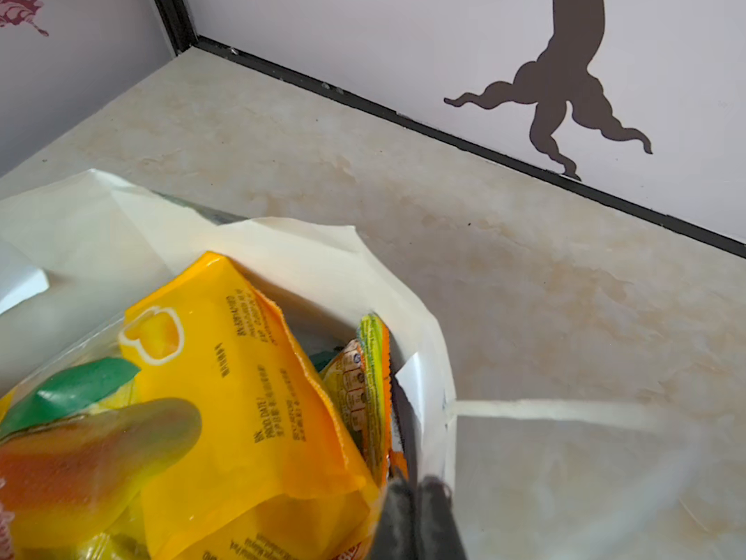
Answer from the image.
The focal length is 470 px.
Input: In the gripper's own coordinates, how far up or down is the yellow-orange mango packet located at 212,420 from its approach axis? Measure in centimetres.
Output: down 5.1
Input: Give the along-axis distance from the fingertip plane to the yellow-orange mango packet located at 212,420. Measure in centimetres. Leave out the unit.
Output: 7.0
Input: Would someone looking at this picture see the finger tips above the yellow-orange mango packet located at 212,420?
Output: no
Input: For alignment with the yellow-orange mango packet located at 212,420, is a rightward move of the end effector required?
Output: no
